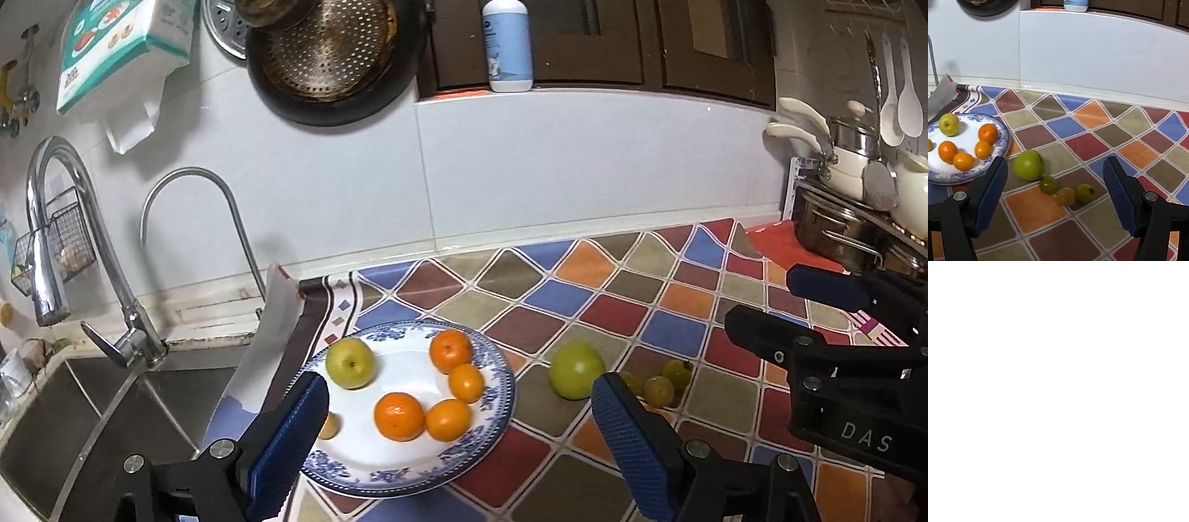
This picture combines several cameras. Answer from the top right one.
> Any idea how wide the big green apple located at 1028,165 is?
4.9 centimeters
> Which would the camera see as farther away: the yellow-green apple located at 949,124 or the big green apple located at 1028,165?
The yellow-green apple
